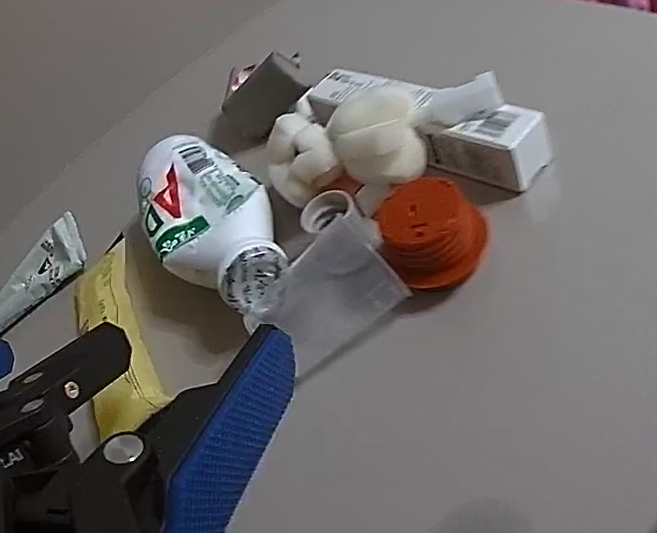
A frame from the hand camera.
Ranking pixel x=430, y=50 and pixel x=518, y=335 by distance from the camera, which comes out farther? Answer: pixel x=430, y=50
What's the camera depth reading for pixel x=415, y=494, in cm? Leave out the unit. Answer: 18.4
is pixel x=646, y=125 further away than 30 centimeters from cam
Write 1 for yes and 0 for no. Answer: 0
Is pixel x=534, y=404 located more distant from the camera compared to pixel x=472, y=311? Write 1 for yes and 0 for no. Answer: 0
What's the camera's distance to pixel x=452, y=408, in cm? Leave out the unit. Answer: 19.7
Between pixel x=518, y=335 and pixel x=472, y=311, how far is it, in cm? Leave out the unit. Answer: 2.2
